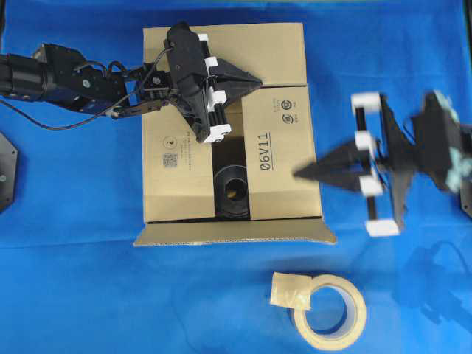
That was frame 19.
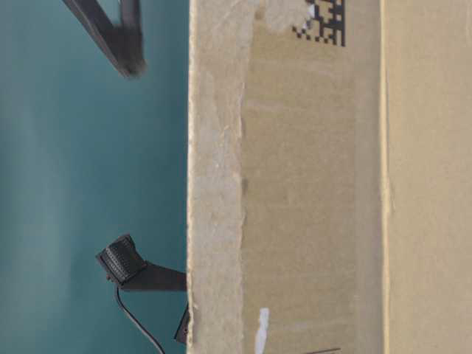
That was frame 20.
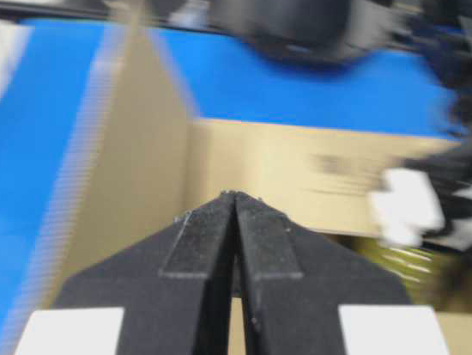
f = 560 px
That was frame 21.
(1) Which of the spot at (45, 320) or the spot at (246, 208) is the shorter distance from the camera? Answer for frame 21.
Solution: the spot at (45, 320)
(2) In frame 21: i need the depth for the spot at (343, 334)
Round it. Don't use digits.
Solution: three inches
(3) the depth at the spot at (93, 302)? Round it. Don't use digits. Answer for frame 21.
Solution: three inches
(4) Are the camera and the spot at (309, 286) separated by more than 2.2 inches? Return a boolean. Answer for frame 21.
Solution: true
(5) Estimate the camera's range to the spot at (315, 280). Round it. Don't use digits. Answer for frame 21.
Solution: four inches
